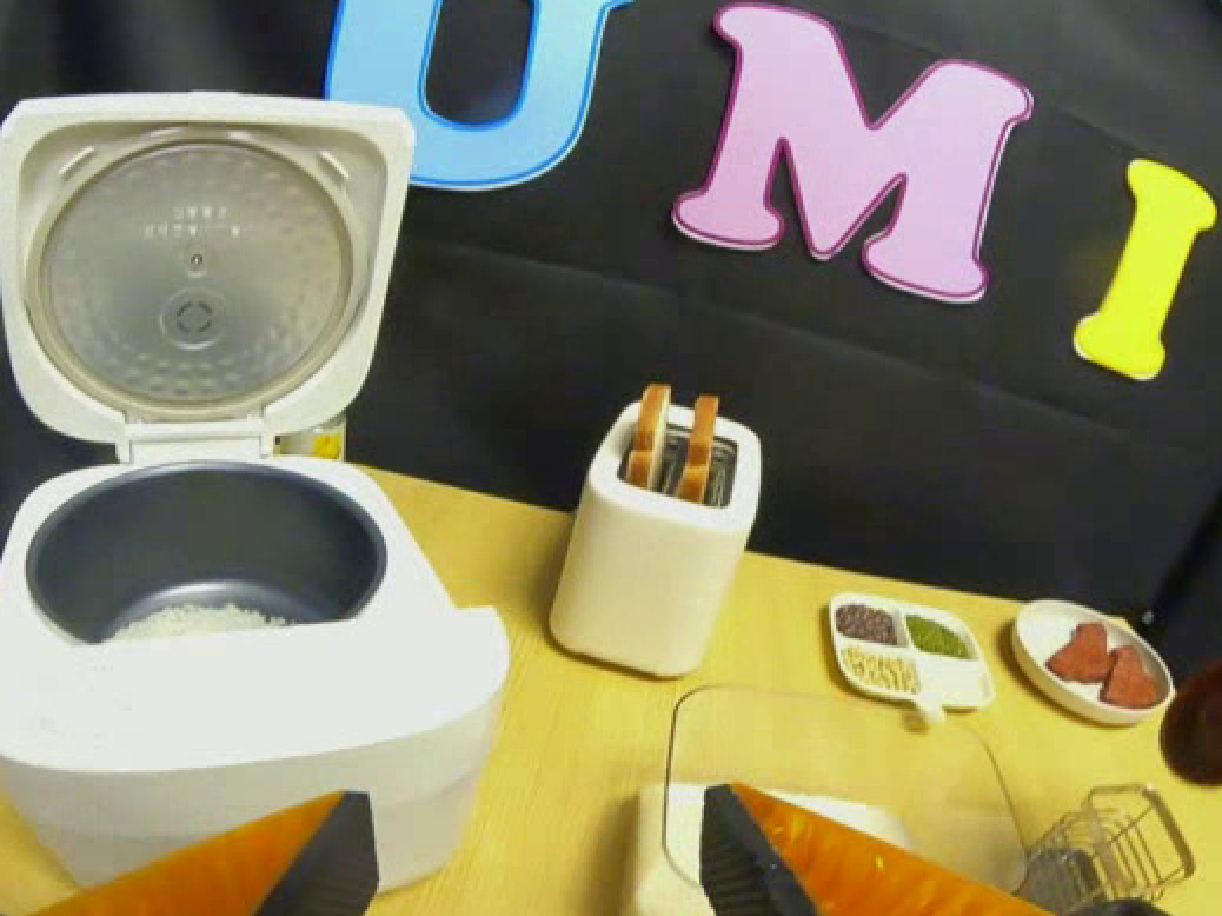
range to the chopstick holder: 50 cm
width across the chopstick holder: 12 cm
